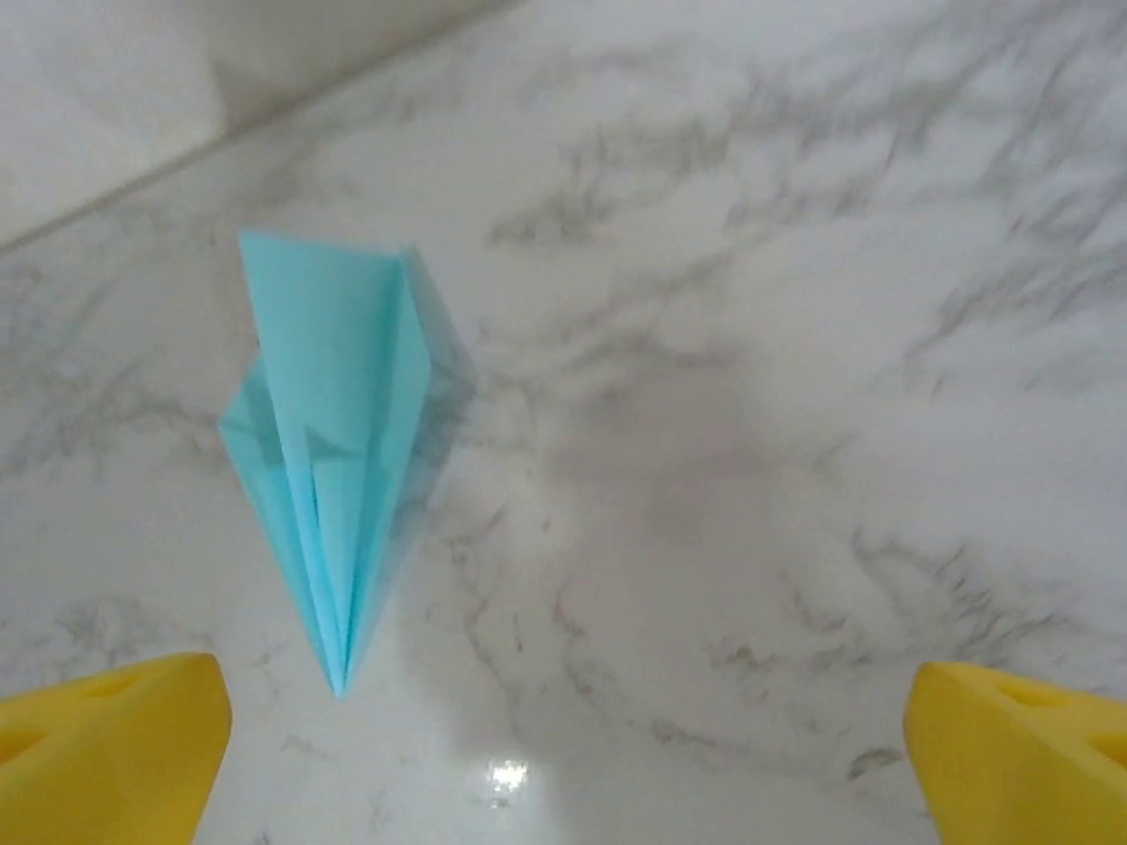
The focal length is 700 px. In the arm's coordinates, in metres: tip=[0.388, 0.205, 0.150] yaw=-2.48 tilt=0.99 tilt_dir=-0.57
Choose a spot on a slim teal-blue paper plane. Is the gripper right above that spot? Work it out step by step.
Slim teal-blue paper plane: at (319, 426)
Where the gripper would land: (775, 743)
Error right in the image ≈ -0.164 m
Error up in the image ≈ 0.121 m
Image right, in the arm's axes = (cos(yaw), sin(yaw)) = (cos(-2.48), sin(-2.48)) = (-0.789, -0.614)
Image up, in the arm's axes = (-sin(yaw), cos(yaw)) = (0.614, -0.789)
Move = error right · image right + error up · image up = -0.164 · (-0.789, -0.614) + 0.121 · (0.614, -0.789) = (0.204, 0.005) m
Goal = tip + move = (0.388, 0.205) + (0.204, 0.005) = (0.592, 0.210) m
Length of the move = √(0.204² + 0.005²) = 0.204 m
Lined up (within 0.02 m)? 0.204 ≥ 0.02, so no
